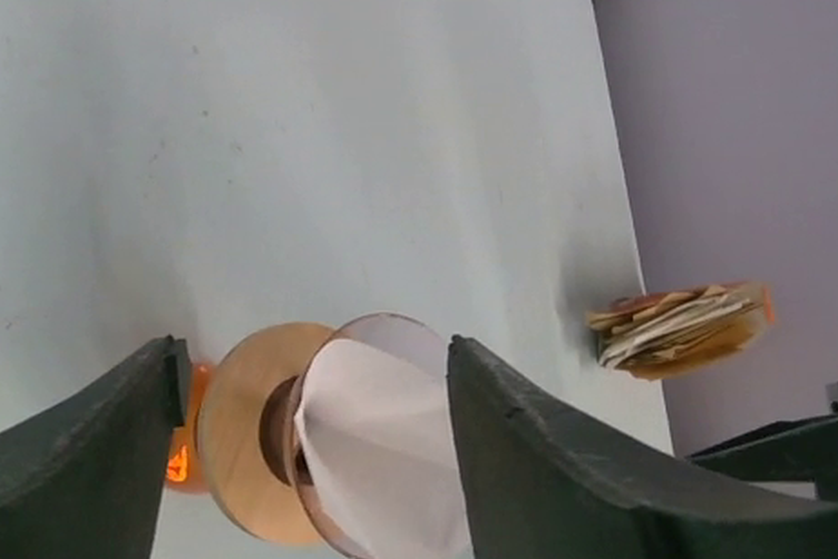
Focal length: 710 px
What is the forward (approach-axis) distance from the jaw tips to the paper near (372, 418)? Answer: 2.6 inches.
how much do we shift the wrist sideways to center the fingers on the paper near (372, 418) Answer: Right 1.0 inches.
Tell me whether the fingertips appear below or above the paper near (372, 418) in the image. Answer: Above.
